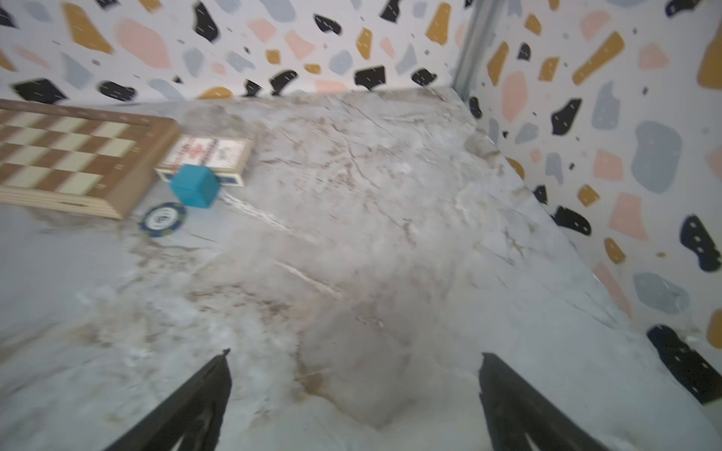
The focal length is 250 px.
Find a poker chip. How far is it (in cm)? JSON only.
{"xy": [164, 218], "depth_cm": 25.1}
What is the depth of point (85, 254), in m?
0.229
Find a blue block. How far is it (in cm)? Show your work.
Location: (194, 183)
Endpoints: (185, 204), (204, 166)
Size in the image = √((204 − 185)² + (204 − 166)²) = 42 px
Physical size ≈ 4.1 cm
Distance = focal length × physical size ÷ size in the image = 250 × 4.1 ÷ 42 = 24.4 cm
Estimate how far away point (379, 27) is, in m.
0.375
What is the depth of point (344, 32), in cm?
37.2
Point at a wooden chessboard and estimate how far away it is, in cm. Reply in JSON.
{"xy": [79, 157], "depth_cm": 25.5}
